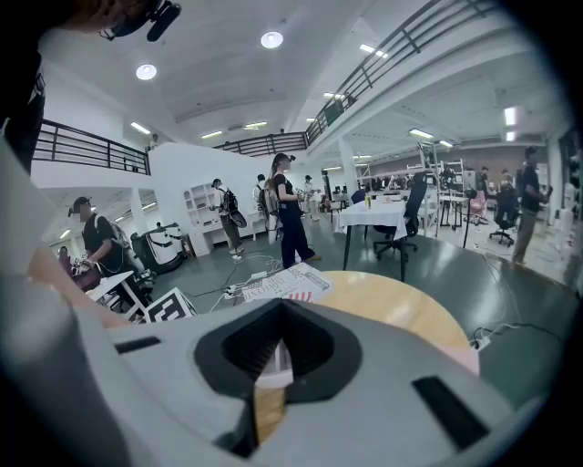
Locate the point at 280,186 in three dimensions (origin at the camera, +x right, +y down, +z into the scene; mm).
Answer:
(-49, -553, 1581)

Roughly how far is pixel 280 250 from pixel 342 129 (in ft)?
11.108

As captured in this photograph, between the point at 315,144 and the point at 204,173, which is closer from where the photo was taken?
the point at 204,173

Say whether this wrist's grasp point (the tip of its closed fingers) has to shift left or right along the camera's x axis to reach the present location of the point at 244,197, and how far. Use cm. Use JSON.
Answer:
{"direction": "left", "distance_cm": 111.0}

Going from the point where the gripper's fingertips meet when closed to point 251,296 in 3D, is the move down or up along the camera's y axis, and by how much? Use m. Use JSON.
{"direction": "down", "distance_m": 0.139}

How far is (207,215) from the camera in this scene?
3.545 metres

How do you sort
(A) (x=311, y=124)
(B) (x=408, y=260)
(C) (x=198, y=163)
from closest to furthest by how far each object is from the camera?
(B) (x=408, y=260)
(C) (x=198, y=163)
(A) (x=311, y=124)

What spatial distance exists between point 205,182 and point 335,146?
4171 millimetres

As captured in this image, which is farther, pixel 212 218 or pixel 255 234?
pixel 255 234

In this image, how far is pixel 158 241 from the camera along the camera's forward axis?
2.482 meters

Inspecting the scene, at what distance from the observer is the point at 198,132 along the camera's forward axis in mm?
5100

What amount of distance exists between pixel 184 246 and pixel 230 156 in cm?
281.0

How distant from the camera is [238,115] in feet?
15.836

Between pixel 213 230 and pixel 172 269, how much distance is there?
4.721 ft

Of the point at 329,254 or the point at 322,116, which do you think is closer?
the point at 329,254

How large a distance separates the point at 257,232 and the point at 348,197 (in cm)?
276.9

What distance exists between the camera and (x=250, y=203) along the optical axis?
12.489ft

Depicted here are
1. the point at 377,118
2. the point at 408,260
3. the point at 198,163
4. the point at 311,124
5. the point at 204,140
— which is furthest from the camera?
the point at 204,140

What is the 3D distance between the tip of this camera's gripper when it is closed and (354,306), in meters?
0.313

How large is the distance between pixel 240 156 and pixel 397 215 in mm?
3920

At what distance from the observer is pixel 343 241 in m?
2.493

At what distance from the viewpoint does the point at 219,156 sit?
3.339 metres

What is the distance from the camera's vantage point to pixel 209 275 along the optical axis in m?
2.208

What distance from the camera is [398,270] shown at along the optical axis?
1297mm

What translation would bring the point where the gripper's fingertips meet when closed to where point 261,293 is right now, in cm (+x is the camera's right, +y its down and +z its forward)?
(-6.1, 12.9, 28.8)

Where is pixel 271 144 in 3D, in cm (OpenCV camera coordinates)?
(-45.6, -329.1, 458.6)

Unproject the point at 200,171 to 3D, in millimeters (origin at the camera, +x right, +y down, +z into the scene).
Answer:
(-2299, -1690, 3277)
